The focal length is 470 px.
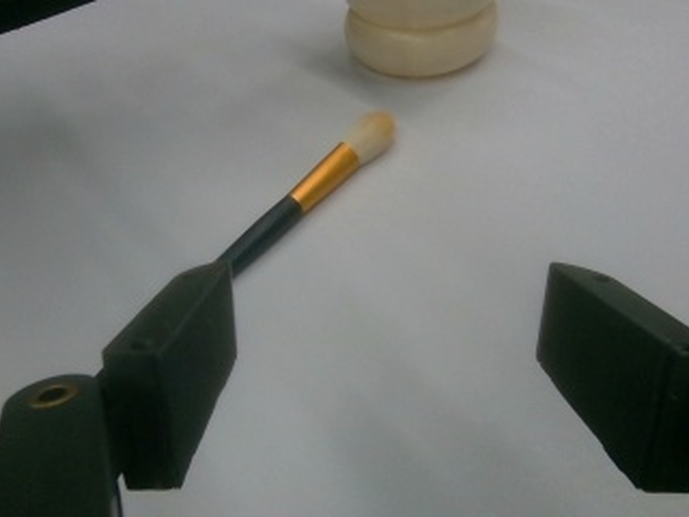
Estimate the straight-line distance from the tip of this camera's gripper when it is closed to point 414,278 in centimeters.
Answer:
9.8

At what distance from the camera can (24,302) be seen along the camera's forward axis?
0.734ft

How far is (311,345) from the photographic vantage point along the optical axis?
192 millimetres

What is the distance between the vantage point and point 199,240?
237 millimetres

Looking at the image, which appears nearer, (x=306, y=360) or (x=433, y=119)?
(x=306, y=360)

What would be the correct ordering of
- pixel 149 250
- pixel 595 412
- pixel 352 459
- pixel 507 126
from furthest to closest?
pixel 507 126 > pixel 149 250 > pixel 352 459 > pixel 595 412

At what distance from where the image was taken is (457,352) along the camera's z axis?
18.3cm

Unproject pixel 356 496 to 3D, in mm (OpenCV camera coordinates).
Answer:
(4, 79, 155)

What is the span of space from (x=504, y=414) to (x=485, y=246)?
79 mm

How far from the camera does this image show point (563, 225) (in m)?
0.218

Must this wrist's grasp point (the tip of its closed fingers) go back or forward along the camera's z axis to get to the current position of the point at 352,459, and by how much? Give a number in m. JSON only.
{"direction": "forward", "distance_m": 0.050}

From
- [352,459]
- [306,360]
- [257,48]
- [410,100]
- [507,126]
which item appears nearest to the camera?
[352,459]

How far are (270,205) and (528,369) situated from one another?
147 mm

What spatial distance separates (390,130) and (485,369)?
141 millimetres

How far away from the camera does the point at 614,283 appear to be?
0.088m

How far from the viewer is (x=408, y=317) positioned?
0.195 m

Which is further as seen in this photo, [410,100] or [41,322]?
[410,100]

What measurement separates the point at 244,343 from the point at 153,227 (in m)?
0.093

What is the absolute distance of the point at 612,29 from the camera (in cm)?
32.6

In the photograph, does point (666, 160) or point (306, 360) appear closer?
point (306, 360)

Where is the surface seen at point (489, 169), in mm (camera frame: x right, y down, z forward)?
(77, -47, 247)

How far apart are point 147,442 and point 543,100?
287 millimetres

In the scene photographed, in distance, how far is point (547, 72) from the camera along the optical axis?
11.81 inches

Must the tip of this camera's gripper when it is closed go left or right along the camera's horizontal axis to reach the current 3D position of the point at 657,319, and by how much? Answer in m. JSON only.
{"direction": "right", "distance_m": 0.042}

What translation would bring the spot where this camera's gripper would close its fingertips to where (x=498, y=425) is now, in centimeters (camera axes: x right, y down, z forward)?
(4.6, 5.2, 5.2)

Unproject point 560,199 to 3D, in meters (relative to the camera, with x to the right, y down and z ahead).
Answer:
(0.106, -0.029, 0.229)
